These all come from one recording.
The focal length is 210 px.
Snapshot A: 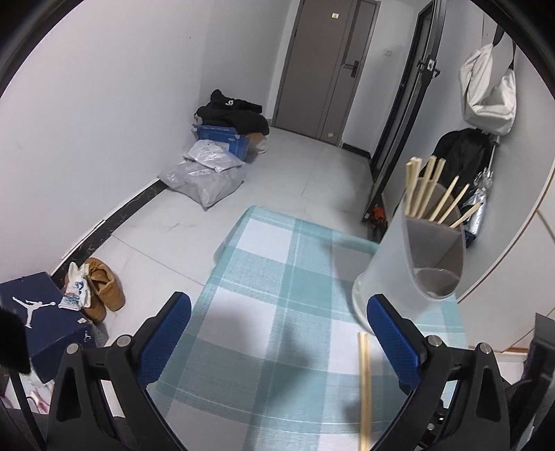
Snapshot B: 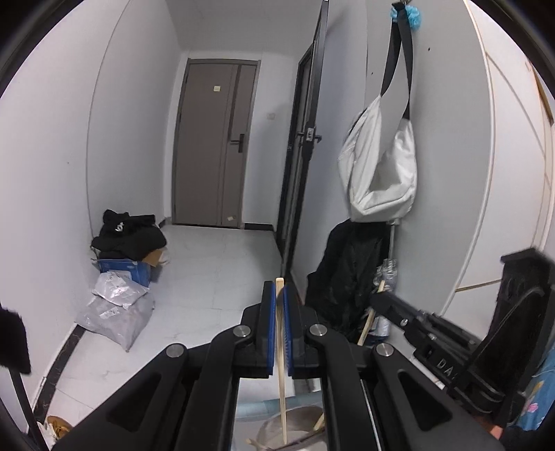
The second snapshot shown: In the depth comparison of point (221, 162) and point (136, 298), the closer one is point (136, 298).
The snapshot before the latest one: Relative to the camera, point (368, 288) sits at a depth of 23.9 cm.
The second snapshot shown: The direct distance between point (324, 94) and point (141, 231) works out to 130.7 cm.
